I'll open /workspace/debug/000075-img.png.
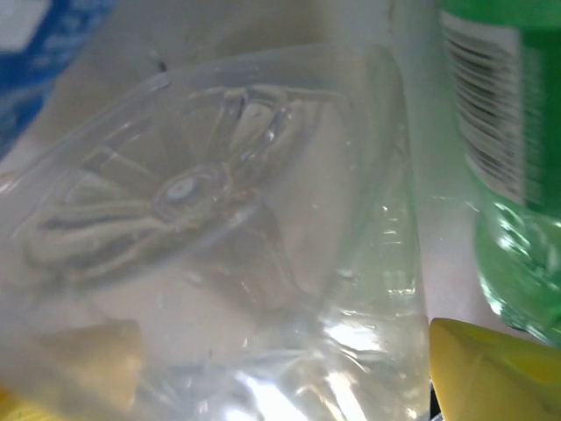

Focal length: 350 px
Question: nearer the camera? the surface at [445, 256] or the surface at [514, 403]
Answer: the surface at [514, 403]

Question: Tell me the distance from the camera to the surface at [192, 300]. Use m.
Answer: ~0.137 m

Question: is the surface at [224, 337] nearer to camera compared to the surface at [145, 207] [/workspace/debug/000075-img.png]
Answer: no

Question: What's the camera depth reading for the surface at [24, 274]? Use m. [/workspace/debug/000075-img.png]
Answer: ~0.114 m

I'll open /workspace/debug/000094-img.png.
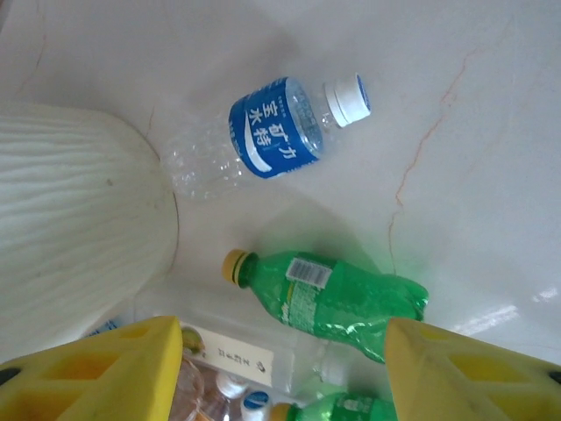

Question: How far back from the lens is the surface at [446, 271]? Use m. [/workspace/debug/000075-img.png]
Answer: ~0.136 m

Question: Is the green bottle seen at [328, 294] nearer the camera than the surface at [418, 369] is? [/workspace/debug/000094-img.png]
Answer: no

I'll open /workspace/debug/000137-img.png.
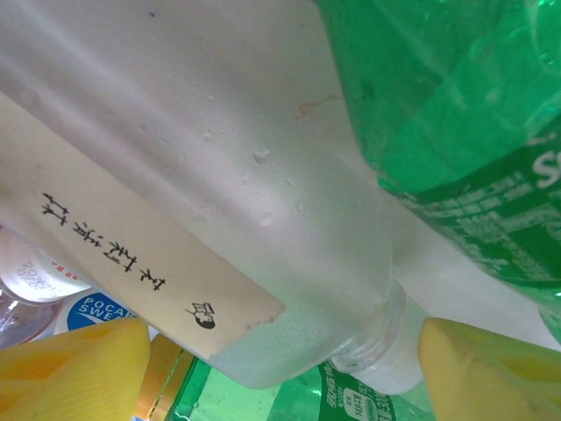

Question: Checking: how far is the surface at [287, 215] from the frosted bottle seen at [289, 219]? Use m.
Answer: ~0.001 m

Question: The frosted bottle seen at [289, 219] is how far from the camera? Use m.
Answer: ~0.069 m

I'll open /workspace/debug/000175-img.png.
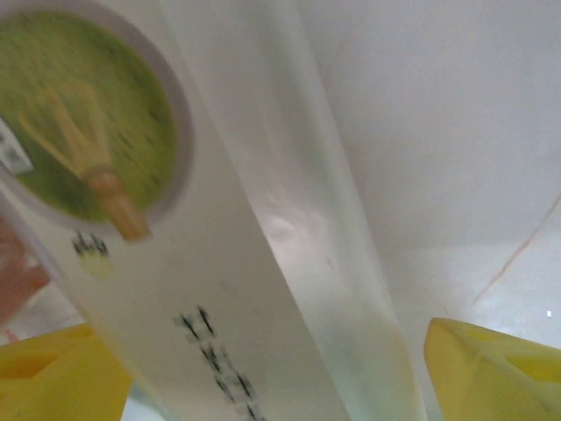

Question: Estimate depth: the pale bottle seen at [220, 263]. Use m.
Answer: ~0.060 m

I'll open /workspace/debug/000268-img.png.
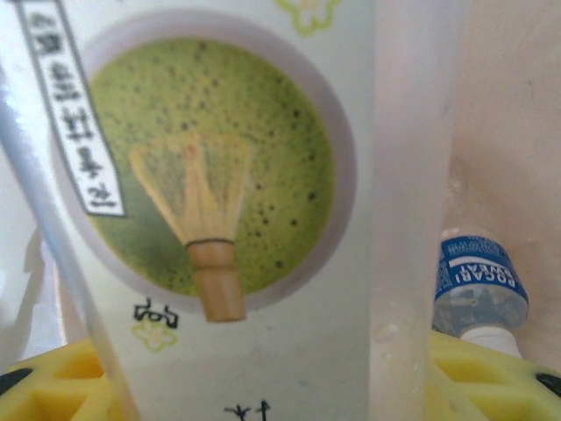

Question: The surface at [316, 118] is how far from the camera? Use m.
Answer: ~0.054 m

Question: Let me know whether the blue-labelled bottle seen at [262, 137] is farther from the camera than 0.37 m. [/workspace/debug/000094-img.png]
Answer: no

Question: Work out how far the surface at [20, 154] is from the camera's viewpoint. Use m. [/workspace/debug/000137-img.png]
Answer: ~0.062 m

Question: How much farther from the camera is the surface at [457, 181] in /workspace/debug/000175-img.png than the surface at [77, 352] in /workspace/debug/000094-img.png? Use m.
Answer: 0.030 m

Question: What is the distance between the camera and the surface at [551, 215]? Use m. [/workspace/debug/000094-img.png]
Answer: ~0.223 m

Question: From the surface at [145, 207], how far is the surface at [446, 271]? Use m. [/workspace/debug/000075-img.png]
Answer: ~0.116 m

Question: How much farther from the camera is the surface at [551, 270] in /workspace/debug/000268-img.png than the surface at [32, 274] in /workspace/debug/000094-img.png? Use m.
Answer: 0.101 m

